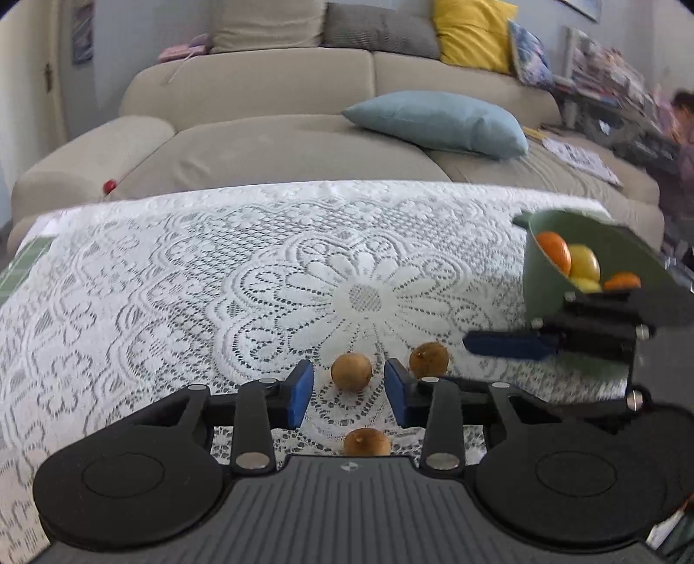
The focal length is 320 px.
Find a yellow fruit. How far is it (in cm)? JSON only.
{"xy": [584, 263], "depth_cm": 25.0}
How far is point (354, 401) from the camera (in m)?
0.204
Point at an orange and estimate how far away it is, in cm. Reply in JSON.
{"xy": [555, 247], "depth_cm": 23.8}
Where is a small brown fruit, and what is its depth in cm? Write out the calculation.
Pixel: (427, 359)
Edges: (409, 362), (449, 357)
Size in pixels = sqrt((449 - 409)^2 + (362 - 357)^2) = 40 px
True size ≈ 2.7 cm
Distance = focal length * true size / size in pixels = 320 * 2.7 / 40 = 21.6 cm
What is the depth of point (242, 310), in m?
0.261
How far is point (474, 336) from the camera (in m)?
0.175
